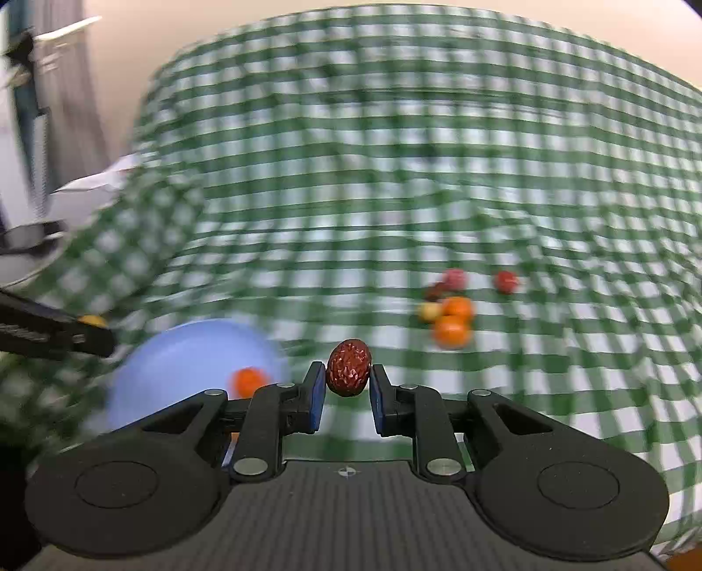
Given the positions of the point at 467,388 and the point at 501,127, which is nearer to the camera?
the point at 467,388

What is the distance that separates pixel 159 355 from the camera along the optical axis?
0.342m

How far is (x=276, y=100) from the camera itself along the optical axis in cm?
56.2

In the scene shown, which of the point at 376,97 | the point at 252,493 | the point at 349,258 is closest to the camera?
the point at 252,493

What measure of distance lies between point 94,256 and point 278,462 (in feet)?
1.610

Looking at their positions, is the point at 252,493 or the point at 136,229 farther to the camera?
the point at 136,229

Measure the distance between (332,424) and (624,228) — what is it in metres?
0.633

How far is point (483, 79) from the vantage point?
502mm

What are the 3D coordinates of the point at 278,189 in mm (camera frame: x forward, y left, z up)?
(612, 139, 204)

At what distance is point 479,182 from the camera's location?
566 millimetres

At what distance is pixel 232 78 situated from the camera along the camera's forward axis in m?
0.550

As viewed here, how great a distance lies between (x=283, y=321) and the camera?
15.57 inches

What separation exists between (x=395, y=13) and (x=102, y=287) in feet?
2.341

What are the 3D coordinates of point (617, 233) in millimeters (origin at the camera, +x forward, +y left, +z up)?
(465, -516, 115)

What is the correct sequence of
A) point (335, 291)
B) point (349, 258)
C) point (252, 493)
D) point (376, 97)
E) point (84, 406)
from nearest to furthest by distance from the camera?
point (252, 493) → point (84, 406) → point (335, 291) → point (349, 258) → point (376, 97)

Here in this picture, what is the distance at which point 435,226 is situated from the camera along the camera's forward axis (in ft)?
1.788

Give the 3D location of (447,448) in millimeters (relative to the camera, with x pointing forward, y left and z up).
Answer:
(64, -21, -34)

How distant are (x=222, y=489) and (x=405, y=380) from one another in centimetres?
28.6

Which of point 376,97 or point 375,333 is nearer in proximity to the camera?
point 375,333

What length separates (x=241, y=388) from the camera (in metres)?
0.295

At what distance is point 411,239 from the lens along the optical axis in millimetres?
520

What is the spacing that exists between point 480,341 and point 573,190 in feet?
1.391

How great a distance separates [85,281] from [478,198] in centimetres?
66.5
